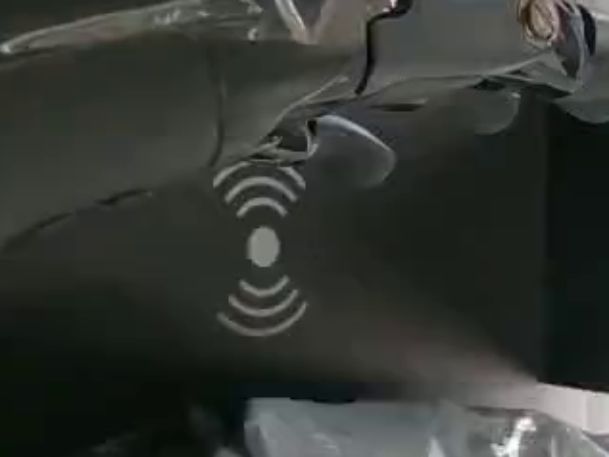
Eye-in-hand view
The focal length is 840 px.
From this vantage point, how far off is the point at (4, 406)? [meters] 0.194 m from the camera.
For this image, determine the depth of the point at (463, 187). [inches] Around 12.0 in.
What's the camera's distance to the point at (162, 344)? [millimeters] Approximately 221 mm.
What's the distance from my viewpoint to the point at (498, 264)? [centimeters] Roughly 32.0 cm.
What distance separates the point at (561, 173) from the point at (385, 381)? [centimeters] Straight line: 12.3 cm.
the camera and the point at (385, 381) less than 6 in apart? No
